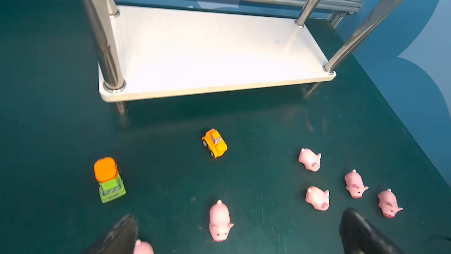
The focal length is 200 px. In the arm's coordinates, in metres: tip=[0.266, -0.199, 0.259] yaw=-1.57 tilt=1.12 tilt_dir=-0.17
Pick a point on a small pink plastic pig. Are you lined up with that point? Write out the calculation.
Small pink plastic pig: at (220, 222)
Spot straight below the gripper: (178, 248)
Offset right in the image ≈ 0.051 m
Offset up in the image ≈ 0.027 m
Image right, in the arm's axes = (cos(yaw), sin(yaw)) = (cos(-1.57), sin(-1.57)) = (0.001, -1.000)
Image up, in the arm's axes = (-sin(yaw), cos(yaw)) = (1.000, 0.001)
Move = offset right × image right + offset up × image up = 0.051 × (0.001, -1.000) + 0.027 × (1.000, 0.001) = (0.027, -0.051) m
Goal = tip + move = (0.266, -0.199) + (0.027, -0.051) = (0.293, -0.250) m
Length of the move = √(0.027² + (-0.051)²) = 0.058 m
Lined up (within 0.02 m)? 0.058 ≥ 0.02, so no
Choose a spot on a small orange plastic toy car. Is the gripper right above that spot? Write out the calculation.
Small orange plastic toy car: at (214, 142)
Spot straight below the gripper: (178, 248)
Offset right in the image ≈ 0.035 m
Offset up in the image ≈ 0.140 m
Image right, in the arm's axes = (cos(yaw), sin(yaw)) = (cos(-1.57), sin(-1.57)) = (0.001, -1.000)
Image up, in the arm's axes = (-sin(yaw), cos(yaw)) = (1.000, 0.001)
Move = offset right × image right + offset up × image up = 0.035 × (0.001, -1.000) + 0.140 × (1.000, 0.001) = (0.140, -0.035) m
Goal = tip + move = (0.266, -0.199) + (0.140, -0.035) = (0.406, -0.234) m
Length of the move = √(0.140² + (-0.035)²) = 0.144 m
Lined up (within 0.02 m)? 0.144 ≥ 0.02, so no
